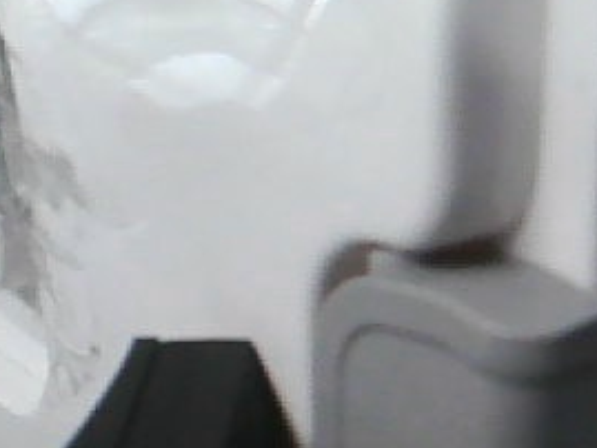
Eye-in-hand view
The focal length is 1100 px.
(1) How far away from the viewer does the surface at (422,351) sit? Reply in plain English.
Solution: From the lens, the surface at (422,351) is about 9.0 centimeters away.
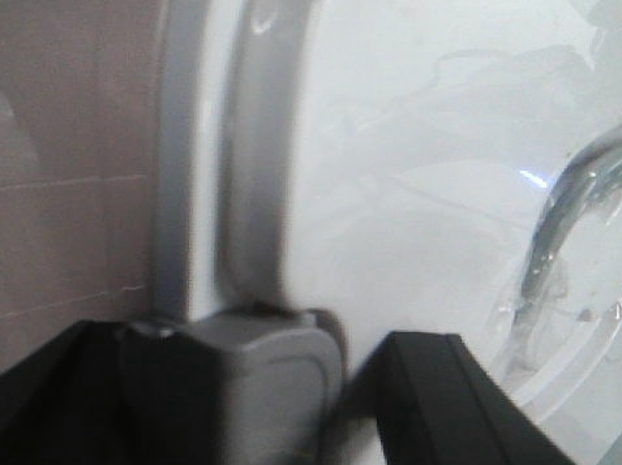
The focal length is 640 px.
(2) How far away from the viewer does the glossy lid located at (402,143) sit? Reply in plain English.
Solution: From the lens, the glossy lid located at (402,143) is about 10.7 centimeters away.
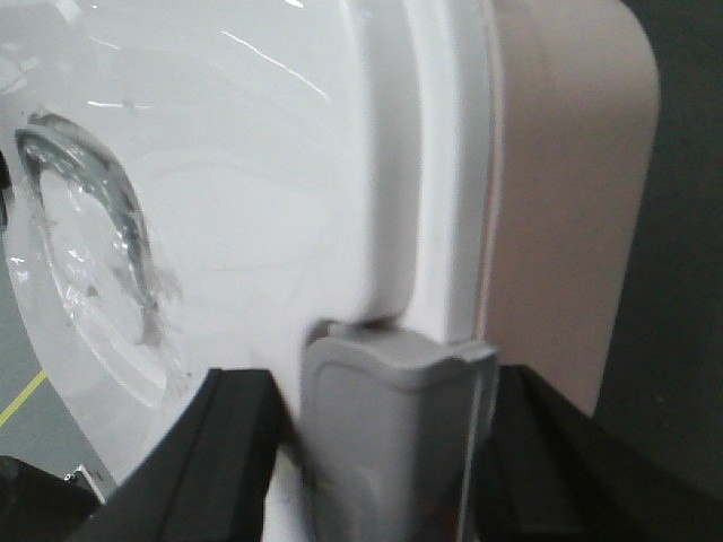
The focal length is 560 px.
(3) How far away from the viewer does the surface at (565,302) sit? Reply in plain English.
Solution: From the lens, the surface at (565,302) is about 10.3 centimeters away.
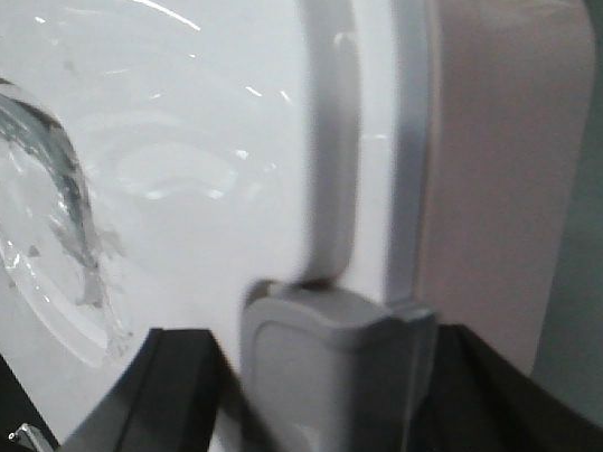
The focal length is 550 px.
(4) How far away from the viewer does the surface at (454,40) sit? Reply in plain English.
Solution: From the lens, the surface at (454,40) is about 8.7 centimeters away.
